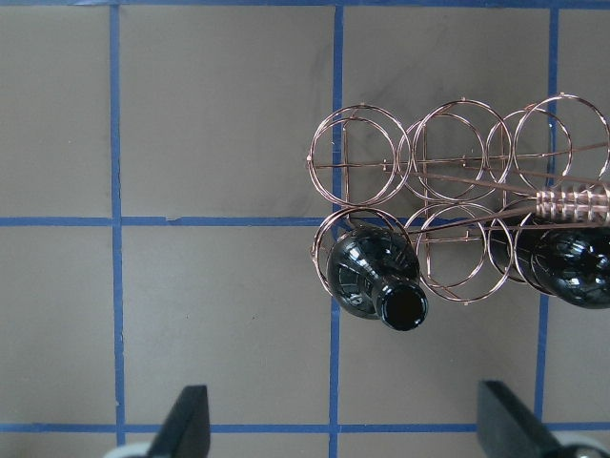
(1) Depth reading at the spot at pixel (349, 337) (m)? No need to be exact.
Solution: 0.50 meters.
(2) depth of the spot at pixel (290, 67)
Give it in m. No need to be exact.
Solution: 0.48 meters.
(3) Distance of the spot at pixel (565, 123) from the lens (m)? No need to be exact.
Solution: 0.49 meters.
